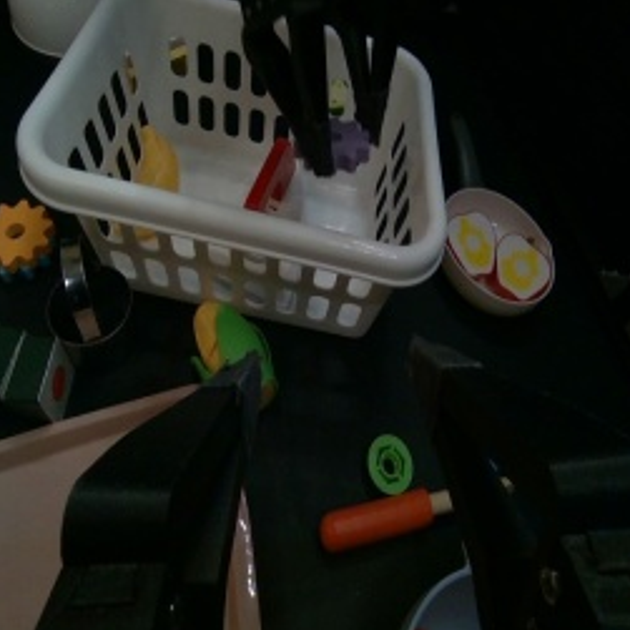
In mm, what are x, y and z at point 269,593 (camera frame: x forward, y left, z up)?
(266, 31, -142)

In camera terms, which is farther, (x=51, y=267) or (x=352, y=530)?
(x=51, y=267)

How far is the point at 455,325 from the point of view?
0.41 m

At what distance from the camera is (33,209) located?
360mm

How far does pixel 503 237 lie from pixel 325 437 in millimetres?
290

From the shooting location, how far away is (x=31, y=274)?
34.5cm

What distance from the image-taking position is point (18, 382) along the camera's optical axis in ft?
0.87

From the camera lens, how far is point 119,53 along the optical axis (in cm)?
35.7

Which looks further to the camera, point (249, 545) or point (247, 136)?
point (247, 136)

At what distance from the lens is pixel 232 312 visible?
1.106 ft

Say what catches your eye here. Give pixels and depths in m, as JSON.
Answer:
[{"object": "basket", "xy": [222, 234], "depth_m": 0.267}]

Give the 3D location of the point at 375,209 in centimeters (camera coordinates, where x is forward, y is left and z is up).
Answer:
(43.4, -6.6, 8.7)

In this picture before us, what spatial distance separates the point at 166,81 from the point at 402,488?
37.8cm

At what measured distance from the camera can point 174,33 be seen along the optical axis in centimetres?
39.1

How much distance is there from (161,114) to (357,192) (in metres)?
0.23

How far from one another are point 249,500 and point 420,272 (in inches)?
6.96

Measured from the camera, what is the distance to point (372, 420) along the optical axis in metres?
0.34
